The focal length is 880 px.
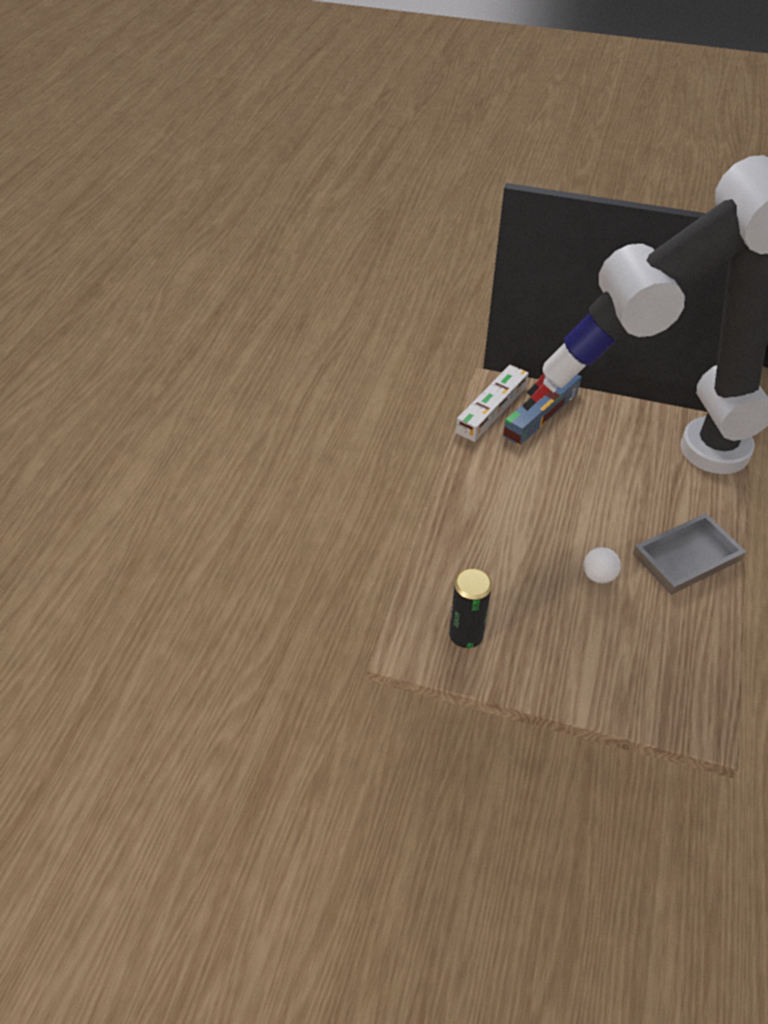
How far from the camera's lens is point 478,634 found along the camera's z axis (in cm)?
128.9

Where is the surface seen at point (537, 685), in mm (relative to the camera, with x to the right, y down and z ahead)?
(223, 252, 1274)

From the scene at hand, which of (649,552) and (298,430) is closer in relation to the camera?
(649,552)

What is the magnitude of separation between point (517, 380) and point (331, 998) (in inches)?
49.78

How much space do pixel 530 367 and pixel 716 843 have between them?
3.704 feet

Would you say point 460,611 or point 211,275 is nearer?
point 460,611

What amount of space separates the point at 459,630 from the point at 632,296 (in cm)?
53.7

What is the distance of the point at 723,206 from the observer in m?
1.22

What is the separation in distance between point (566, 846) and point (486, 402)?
3.317 feet

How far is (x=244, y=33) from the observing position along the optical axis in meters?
5.01

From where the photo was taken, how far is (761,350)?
1.39 meters

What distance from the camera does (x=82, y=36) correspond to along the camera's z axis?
4.97 metres

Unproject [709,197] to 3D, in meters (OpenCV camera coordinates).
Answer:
(1.416, -1.368, 3.811)

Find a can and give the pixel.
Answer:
(469,608)

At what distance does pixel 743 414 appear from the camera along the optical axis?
1.46 metres

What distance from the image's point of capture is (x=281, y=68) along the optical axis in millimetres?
4690

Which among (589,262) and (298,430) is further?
(298,430)

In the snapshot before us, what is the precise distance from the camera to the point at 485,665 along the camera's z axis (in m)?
1.30
